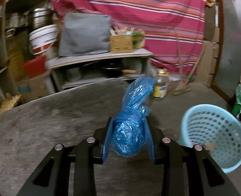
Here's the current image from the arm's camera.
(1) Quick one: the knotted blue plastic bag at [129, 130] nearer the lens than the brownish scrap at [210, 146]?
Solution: yes
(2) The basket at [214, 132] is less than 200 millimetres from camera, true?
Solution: no
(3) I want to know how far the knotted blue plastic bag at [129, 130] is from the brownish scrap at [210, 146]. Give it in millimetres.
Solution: about 438 millimetres
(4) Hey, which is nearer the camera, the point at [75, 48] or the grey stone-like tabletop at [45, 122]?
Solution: the grey stone-like tabletop at [45, 122]
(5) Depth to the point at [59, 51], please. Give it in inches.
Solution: about 31.9 inches
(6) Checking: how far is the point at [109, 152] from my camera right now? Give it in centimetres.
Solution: about 21.5 centimetres
